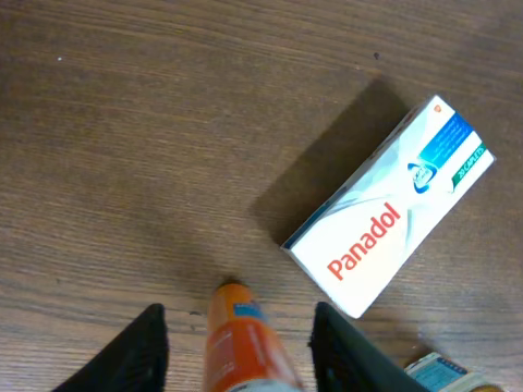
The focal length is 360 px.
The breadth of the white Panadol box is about 51 mm.
